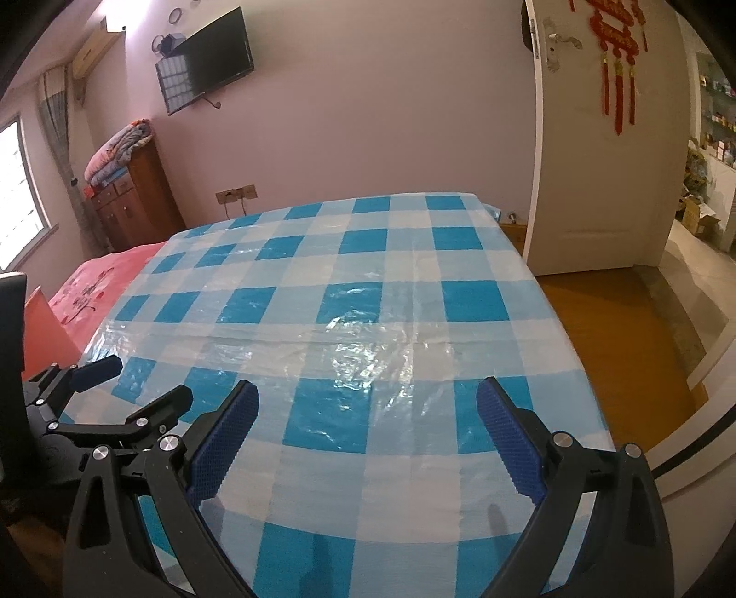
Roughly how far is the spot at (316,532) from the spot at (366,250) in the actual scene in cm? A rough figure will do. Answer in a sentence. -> distance from the spot at (316,532) to the spot at (366,250) is roughly 28 cm
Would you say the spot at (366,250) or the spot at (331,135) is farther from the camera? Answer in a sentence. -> Measured from the camera, the farther of the spot at (366,250) and the spot at (331,135) is the spot at (331,135).
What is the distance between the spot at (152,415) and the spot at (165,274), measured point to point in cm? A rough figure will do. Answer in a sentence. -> A straight line from the spot at (152,415) to the spot at (165,274) would be 35 cm long.
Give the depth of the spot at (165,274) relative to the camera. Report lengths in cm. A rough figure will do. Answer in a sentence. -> The spot at (165,274) appears at a camera distance of 36 cm.
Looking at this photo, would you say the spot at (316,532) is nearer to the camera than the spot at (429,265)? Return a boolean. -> true
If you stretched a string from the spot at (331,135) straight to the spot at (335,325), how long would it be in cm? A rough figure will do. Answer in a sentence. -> The actual distance between the spot at (331,135) and the spot at (335,325) is close to 133 cm.
